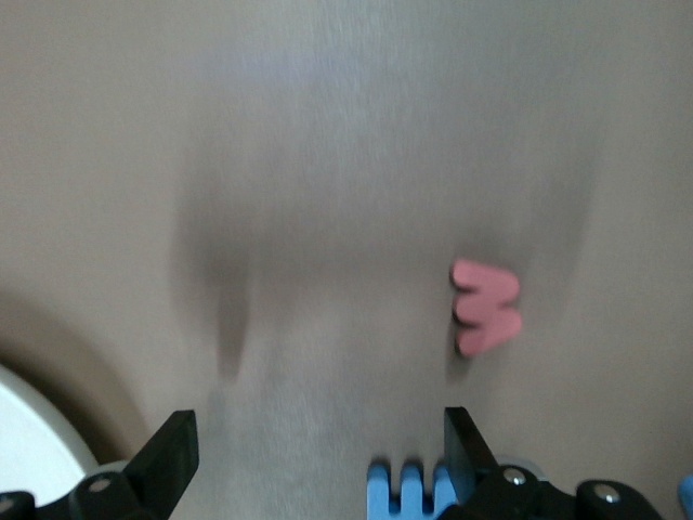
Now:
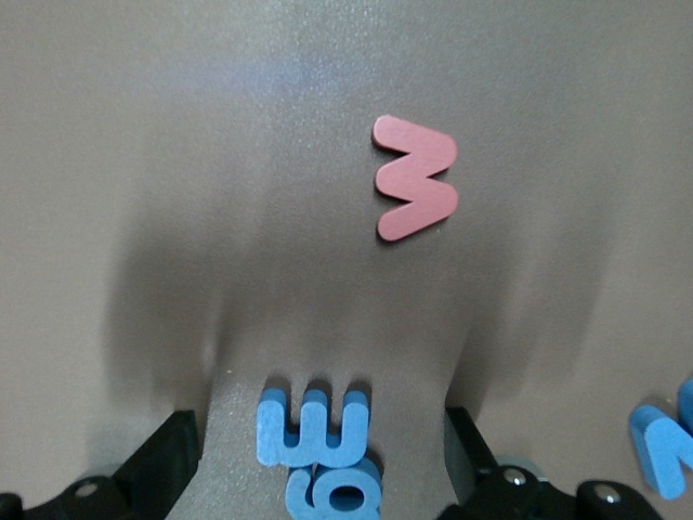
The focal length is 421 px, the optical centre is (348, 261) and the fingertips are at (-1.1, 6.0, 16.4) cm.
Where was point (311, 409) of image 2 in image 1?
[409, 486]
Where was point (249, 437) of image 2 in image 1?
[358, 505]
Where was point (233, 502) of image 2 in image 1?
out of view
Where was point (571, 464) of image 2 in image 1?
out of view
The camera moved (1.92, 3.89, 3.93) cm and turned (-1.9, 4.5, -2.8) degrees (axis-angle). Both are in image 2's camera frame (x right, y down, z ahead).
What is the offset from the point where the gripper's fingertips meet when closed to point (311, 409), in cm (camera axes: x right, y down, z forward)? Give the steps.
In image 1: (409, 486)
Lens distortion: small
With the camera's turn undone = (409, 486) rotated by (1.9, -4.5, 2.8) degrees = (364, 469)
Parallax in y = 469 - 409 = 60 px
Pixels from centre = 469 - 261 = 208 px
Depth = (focal length * move down - pixels from centre * move ahead) / parallax = (421 * 3.89 - 208 * 3.93) / 60 = (1637.69 - 817.44) / 60 = 820.25 / 60 = 13.7 cm
Right of the camera = (x - centre x) * depth / focal length = (311 - 348) * 13.7 / 421 = -1.2 cm
Down from the camera = (y - centre y) * depth / focal length = (409 - 261) * 13.7 / 421 = 4.8 cm
From the fingertips = (right, down, depth) - fingertips = (-1.2, 4.8, 13.7) - (-1.1, 6.0, 16.4) = (-0.1, -1.2, -2.7) cm
Would the fingertips close on that exact spot? maybe
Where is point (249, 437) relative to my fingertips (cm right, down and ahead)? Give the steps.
In image 1: (358, 505)
Lens distortion: small
With the camera's turn undone = (358, 505) rotated by (1.9, -4.5, 2.8) degrees = (314, 487)
Parallax in x = 314 - 249 = 65 px
Pixels from centre = 314 - 348 = -34 px
Depth = (focal length * move right - pixels from centre * move ahead) / parallax = (421 * 1.92 - (-34) * 3.93) / 65 = (808.32 - (-133.62)) / 65 = 941.94 / 65 = 14.5 cm
Right of the camera = (x - centre x) * depth / focal length = (249 - 348) * 14.5 / 421 = -3.4 cm
Down from the camera = (y - centre y) * depth / focal length = (437 - 261) * 14.5 / 421 = 6.1 cm
From the fingertips = (right, down, depth) - fingertips = (-3.4, 6.1, 14.5) - (-1.1, 6.0, 16.4) = (-2.3, 0.1, -1.9) cm
Would the fingertips close on that exact spot? maybe
